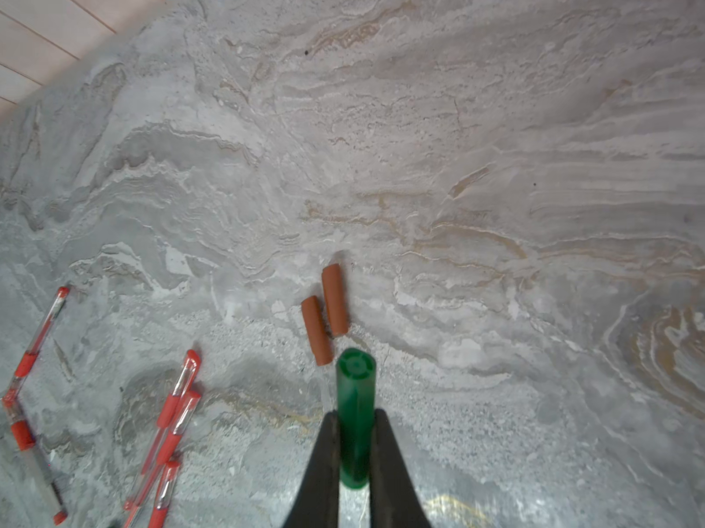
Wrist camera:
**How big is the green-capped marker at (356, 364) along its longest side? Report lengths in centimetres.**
4.0 centimeters

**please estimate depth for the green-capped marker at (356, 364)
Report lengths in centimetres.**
8.4 centimeters

